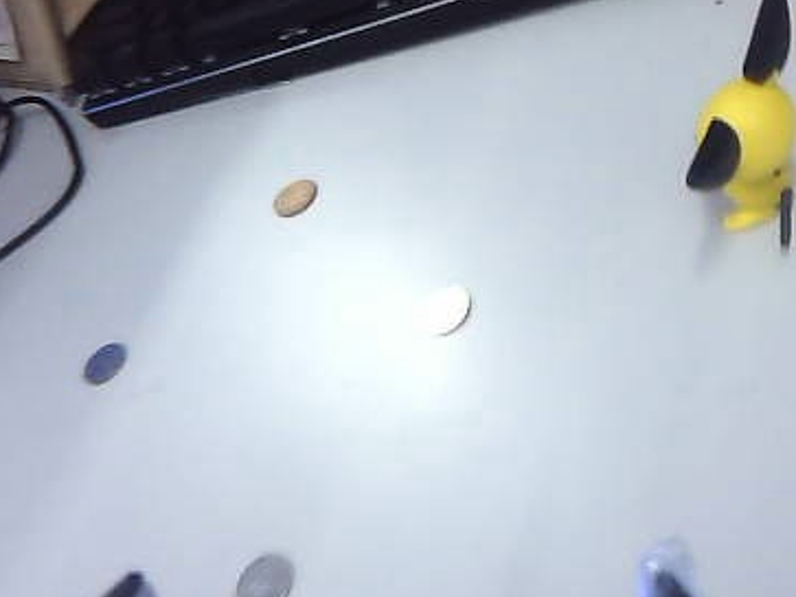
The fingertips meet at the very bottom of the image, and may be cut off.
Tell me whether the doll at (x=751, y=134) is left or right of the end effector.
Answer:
right
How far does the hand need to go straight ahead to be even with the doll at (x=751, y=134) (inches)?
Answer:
7.7 in
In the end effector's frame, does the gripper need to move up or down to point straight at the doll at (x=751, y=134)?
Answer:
down
